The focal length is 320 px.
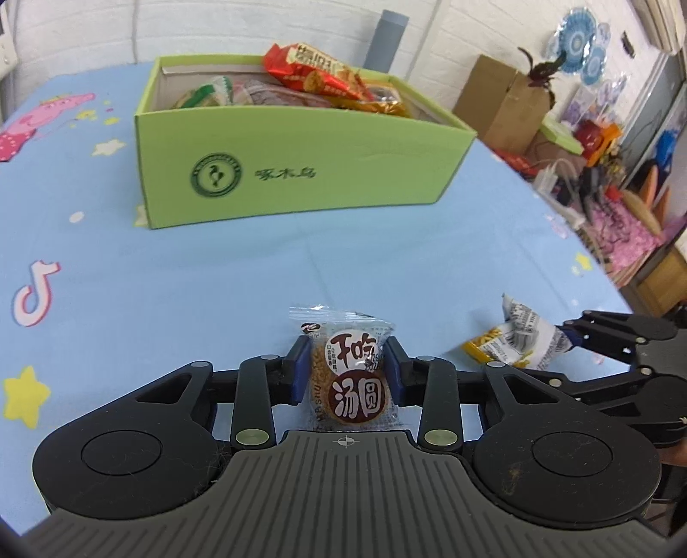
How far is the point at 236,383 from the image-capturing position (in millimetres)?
91

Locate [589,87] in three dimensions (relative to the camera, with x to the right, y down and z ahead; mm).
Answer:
(1119, -853, 997)

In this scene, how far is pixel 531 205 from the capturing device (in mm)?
446

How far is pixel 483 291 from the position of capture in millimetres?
265

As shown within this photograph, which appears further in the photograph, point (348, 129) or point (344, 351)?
point (348, 129)

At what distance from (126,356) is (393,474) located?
0.160 metres

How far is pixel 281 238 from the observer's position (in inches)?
9.23

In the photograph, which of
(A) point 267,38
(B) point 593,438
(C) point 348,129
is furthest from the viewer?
(A) point 267,38

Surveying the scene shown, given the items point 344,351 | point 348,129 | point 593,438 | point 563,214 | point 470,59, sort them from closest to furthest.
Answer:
point 593,438, point 344,351, point 348,129, point 563,214, point 470,59

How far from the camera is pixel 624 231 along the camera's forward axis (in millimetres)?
985

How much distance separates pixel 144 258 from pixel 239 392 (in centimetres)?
15.7

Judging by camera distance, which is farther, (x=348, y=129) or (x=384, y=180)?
(x=384, y=180)

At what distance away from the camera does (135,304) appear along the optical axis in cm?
16.2

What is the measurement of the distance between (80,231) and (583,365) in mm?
458

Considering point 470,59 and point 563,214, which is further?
point 470,59

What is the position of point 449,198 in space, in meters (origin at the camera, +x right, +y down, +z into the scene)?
(0.117, -0.084, 0.359)

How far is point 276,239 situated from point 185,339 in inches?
4.03

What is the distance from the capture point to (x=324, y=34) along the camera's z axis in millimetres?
572

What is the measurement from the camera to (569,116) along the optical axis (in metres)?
1.111

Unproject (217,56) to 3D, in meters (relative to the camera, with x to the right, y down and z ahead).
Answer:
(-0.134, -0.213, 0.248)

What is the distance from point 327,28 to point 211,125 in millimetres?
599

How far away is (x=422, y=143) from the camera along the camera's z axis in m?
0.254

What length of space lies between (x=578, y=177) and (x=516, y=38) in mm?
490
